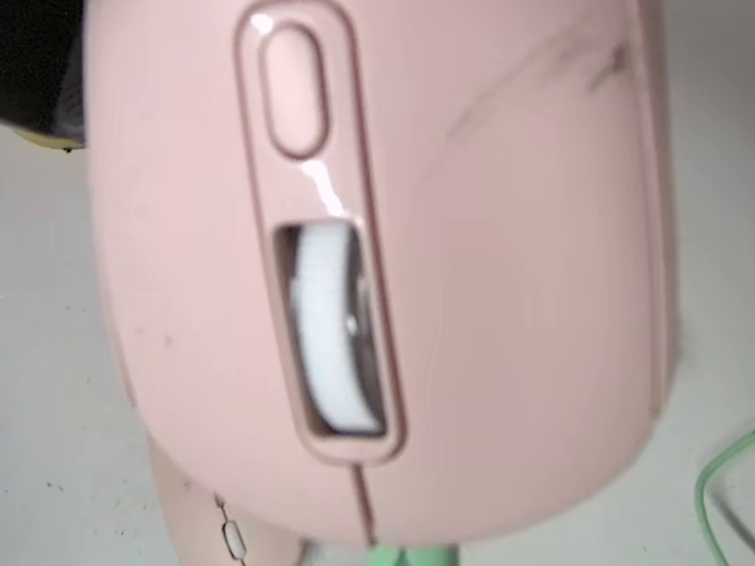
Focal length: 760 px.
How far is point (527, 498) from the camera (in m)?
0.068
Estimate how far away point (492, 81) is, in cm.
6.2
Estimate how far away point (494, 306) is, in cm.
6.4
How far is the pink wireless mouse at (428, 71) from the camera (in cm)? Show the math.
Real size ≈ 5.2 cm
Edge pixels: (86, 87), (661, 61)
Apparent size = √((661 - 86)² + (87 - 61)²) = 576 px
Distance = focal length · real size / apparent size = 760 · 5.2 / 576 = 6.9 cm
